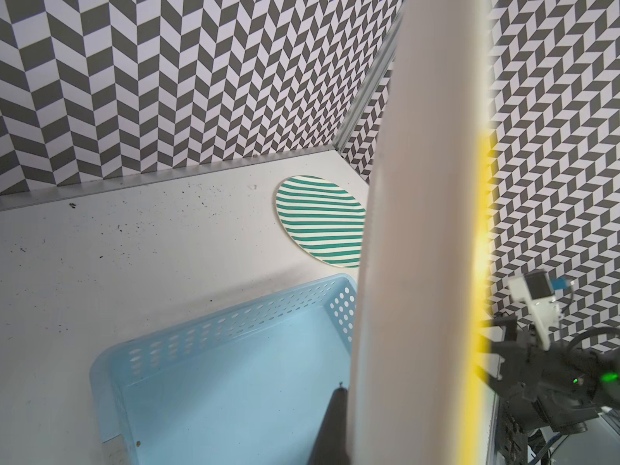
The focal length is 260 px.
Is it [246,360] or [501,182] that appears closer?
[246,360]

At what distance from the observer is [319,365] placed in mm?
388

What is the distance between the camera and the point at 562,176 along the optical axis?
51.1cm

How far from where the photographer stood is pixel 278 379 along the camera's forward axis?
1.171 feet

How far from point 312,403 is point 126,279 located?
29.2 centimetres

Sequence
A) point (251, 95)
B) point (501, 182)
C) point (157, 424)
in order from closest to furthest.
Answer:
point (157, 424) < point (251, 95) < point (501, 182)

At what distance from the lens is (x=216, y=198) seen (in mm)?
516

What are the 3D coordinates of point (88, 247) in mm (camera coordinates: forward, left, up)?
(375, 285, -20)

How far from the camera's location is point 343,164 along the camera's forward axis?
816 mm

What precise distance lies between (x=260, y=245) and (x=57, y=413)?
30.1 centimetres

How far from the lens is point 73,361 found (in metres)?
0.29

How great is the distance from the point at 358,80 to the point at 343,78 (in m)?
0.06

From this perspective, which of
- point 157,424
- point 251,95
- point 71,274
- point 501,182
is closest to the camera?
point 157,424

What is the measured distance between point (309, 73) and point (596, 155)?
1.983ft

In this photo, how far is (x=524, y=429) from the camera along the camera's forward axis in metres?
0.43

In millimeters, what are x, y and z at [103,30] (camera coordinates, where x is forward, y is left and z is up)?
(319, 220, 203)

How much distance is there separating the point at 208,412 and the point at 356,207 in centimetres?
52.9

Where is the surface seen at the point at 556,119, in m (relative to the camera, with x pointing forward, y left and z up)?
(0.493, -0.510, 0.221)

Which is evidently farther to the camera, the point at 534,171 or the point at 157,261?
the point at 534,171

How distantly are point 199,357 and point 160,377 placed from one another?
0.04m

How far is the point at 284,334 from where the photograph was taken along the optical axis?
15.67 inches

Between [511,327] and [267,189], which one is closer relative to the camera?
[511,327]

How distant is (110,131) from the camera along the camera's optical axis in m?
0.40
